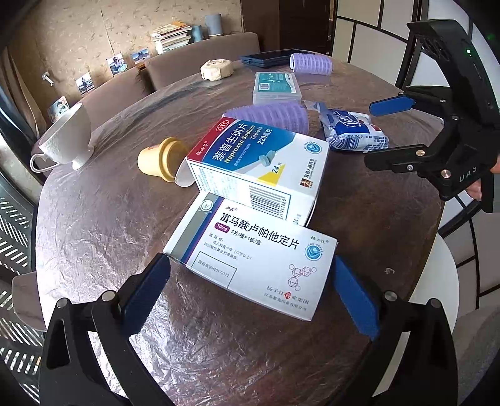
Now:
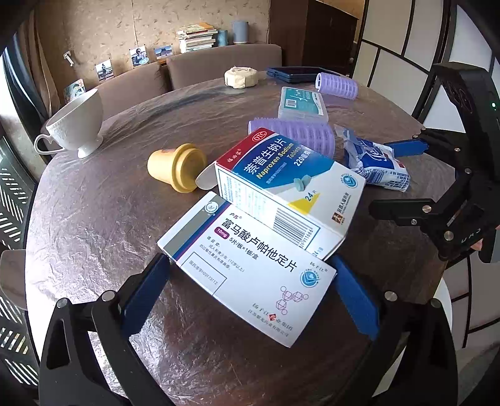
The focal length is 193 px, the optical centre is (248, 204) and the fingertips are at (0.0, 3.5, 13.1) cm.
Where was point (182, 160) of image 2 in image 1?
[166, 152]
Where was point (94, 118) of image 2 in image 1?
[83, 130]
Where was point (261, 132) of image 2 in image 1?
[224, 121]
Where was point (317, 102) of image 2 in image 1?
[290, 82]
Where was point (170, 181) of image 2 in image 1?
[160, 174]
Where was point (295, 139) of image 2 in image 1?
[266, 120]
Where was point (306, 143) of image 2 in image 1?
[281, 122]
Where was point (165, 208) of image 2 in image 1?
[157, 198]
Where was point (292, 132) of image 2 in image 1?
[265, 114]
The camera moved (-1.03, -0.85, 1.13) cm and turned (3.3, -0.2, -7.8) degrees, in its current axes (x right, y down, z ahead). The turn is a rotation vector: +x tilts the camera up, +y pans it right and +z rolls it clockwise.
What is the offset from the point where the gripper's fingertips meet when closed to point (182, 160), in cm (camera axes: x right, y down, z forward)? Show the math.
In image 1: (166, 152)
Lens distortion: small
Corrected for the turn = (166, 152) rotated by (-3.3, 0.2, 7.8) degrees = (175, 153)
Shift in x = 175 - 182 = -7 px, too small to triangulate
Depth ≈ 11.5 cm
Right of the camera ≈ -4.2 cm
Down from the camera ≈ -2.8 cm
From the fingertips = (right, down, depth) - fingertips = (-4.2, -2.8, 11.5) - (0.0, 3.5, 13.1) = (-4.2, -6.3, -1.6) cm
Between the fingers? no
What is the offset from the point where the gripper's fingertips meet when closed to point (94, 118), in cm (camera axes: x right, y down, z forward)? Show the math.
In image 1: (83, 130)
Lens distortion: too large to triangulate
Depth ≈ 15.0 cm
Right of the camera ≈ -17.5 cm
Down from the camera ≈ -9.8 cm
From the fingertips = (right, down, depth) - fingertips = (-17.5, -9.8, 15.0) - (0.0, 3.5, 13.1) = (-17.5, -13.3, 1.9) cm
Between the fingers? no
